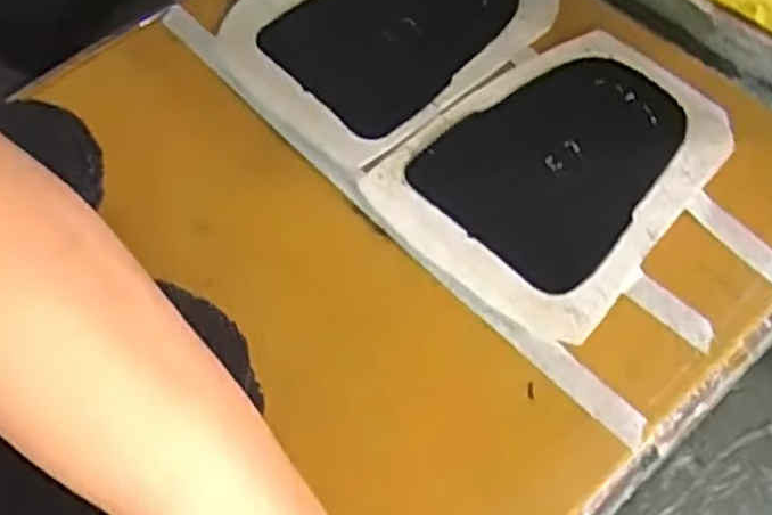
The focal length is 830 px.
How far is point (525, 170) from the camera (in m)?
0.427
